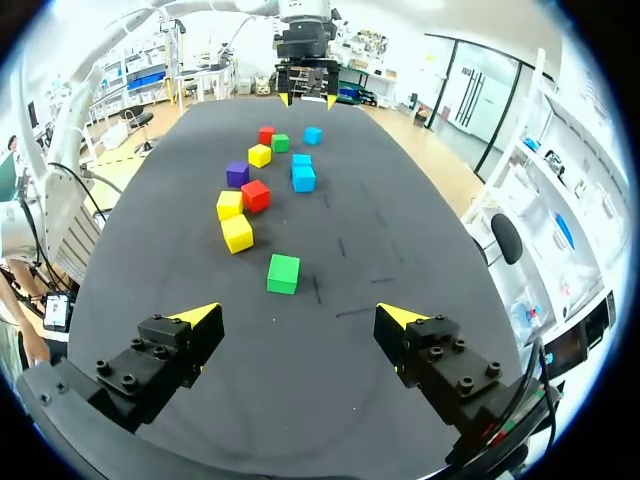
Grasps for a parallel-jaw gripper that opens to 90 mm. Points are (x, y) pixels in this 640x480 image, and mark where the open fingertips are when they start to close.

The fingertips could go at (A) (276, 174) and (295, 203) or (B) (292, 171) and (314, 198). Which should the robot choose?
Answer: B

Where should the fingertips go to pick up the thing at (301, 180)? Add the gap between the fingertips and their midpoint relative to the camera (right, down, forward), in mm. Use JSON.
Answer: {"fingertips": [[286, 183], [318, 184]], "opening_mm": 53, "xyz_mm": [-6, -81, 342]}

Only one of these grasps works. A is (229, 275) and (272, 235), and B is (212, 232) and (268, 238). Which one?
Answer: B

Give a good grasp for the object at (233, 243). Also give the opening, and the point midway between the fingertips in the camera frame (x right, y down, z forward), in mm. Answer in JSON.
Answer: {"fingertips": [[218, 247], [257, 232]], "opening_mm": 53, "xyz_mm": [-86, 8, 253]}

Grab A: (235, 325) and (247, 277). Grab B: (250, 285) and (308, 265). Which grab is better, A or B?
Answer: B

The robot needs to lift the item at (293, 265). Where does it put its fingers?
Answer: [[260, 274], [306, 283]]

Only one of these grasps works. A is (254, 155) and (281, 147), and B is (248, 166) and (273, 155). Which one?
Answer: B

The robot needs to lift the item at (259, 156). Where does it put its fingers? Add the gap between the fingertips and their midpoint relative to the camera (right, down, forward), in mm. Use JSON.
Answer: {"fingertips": [[241, 157], [279, 161]], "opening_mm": 74, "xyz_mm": [-88, -139, 376]}

